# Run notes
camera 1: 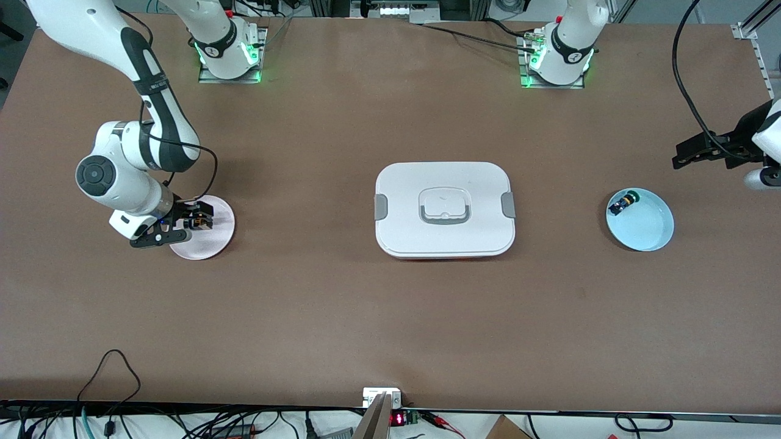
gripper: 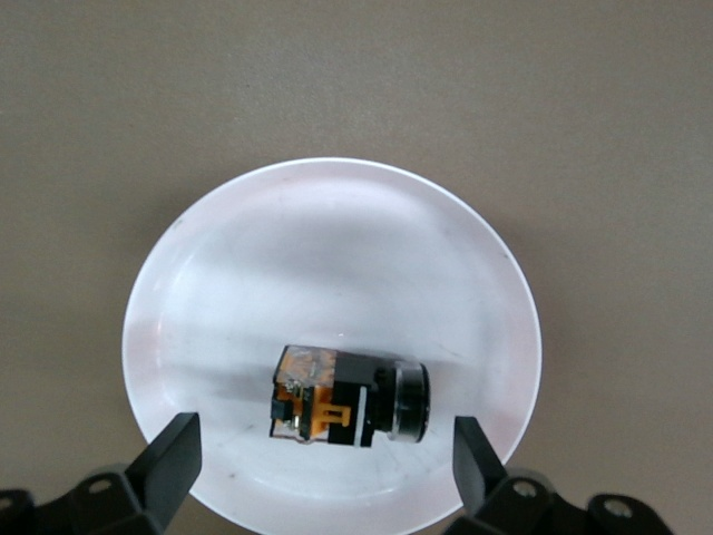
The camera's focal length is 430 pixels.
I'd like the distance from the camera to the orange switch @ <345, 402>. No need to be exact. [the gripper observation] 18 centimetres.
